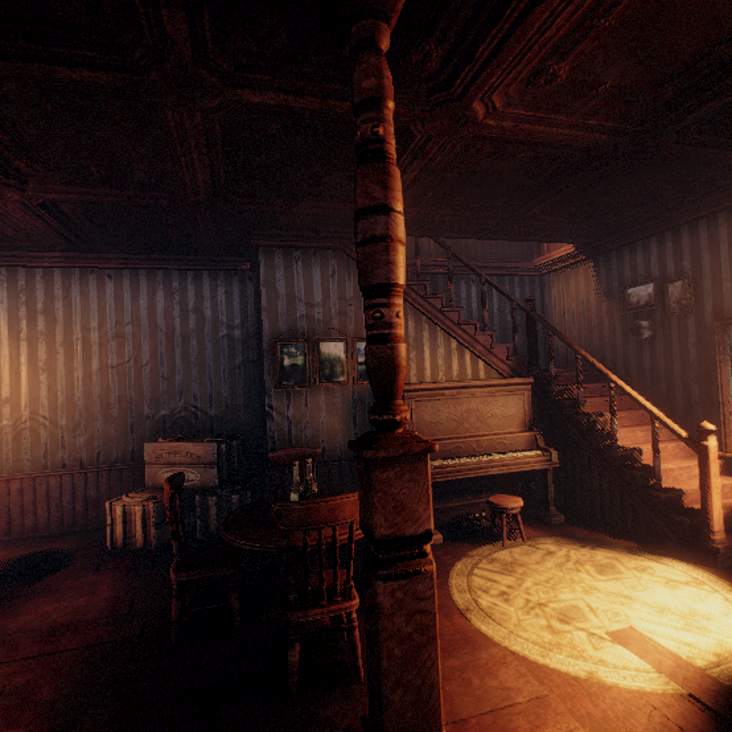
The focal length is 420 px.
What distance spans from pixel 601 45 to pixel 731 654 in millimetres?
4021

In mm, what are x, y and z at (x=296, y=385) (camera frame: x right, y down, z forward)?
(-925, 255, 5598)

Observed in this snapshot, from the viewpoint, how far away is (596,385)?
629 cm

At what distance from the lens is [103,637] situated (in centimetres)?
333

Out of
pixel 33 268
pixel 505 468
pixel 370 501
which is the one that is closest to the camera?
pixel 370 501

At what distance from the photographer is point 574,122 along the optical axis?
3.44 meters

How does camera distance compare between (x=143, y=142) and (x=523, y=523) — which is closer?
(x=143, y=142)

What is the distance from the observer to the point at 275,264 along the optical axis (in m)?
5.60

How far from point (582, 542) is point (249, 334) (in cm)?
531

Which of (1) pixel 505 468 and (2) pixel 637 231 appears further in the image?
(2) pixel 637 231

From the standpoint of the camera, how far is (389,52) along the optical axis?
2579 millimetres

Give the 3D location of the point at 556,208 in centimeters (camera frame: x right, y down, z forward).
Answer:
(237, -196, 528)

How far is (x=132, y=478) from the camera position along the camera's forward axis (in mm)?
6146

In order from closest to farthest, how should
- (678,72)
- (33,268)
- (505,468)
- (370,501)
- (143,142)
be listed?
1. (370,501)
2. (678,72)
3. (143,142)
4. (505,468)
5. (33,268)

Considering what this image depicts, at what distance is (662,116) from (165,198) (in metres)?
4.60

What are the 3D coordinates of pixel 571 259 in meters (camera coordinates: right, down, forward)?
(3.57, -1.85, 7.41)

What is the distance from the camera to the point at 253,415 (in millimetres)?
6688

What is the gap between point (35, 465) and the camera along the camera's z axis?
585cm

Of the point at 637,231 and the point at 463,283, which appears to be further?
the point at 463,283

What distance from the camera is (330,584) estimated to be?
2.99 metres

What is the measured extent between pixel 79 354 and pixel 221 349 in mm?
1944

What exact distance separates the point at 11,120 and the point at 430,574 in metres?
4.10

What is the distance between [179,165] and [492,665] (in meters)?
4.66
